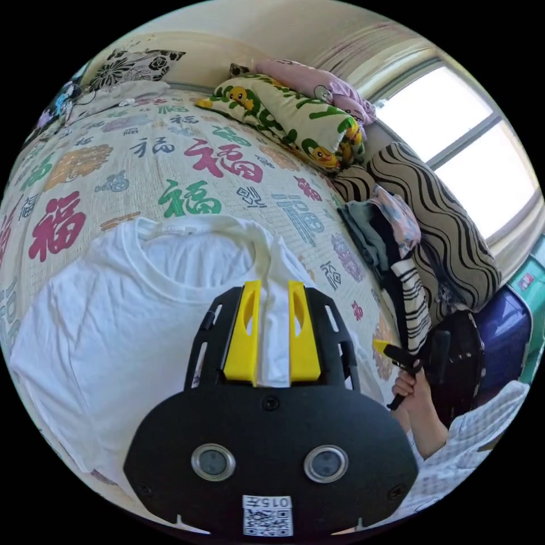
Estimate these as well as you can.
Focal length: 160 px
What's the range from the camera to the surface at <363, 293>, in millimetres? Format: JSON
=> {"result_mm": 401}
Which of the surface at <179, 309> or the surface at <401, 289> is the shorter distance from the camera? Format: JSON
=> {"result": "surface at <179, 309>"}
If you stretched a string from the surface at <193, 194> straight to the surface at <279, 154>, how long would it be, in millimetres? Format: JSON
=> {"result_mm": 517}
